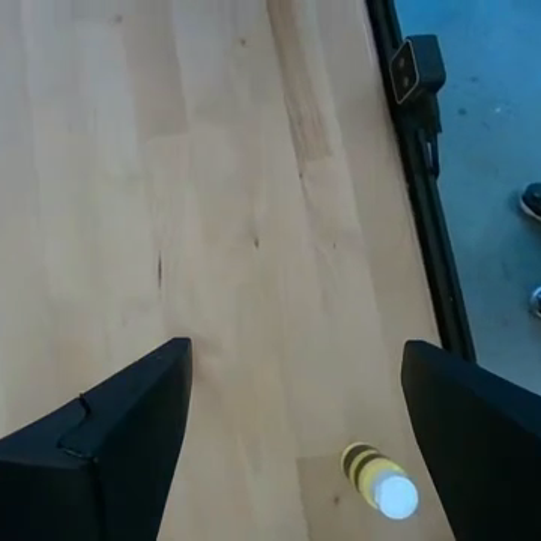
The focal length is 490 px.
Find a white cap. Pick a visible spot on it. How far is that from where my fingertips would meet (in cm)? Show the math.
Where the fingertips would meet: at (296, 360), depth ≈ 11.0 cm
White cap: at (397, 498), depth ≈ 31.2 cm
Ahead = object depth - fingertip depth = 31.2 - 11.0 = 20.2 cm
Right of the fingertips ≈ 8.4 cm
Down from the fingertips ≈ 12.5 cm
Total distance = √(ahead² + right² + down²) = √(20.2² + 8.4² + 12.5²) = 25.2 cm
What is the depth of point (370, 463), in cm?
34.7
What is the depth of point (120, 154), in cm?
44.5
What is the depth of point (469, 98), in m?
1.37
